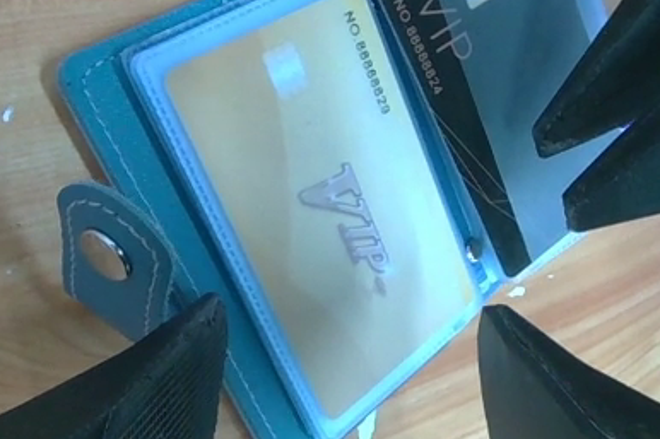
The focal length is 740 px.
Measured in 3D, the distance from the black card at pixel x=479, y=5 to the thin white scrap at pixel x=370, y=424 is 109 millimetres.
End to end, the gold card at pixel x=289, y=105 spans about 85 millimetres.
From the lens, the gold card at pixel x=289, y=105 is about 159 millimetres away.
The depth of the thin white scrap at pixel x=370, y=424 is 190 millimetres.
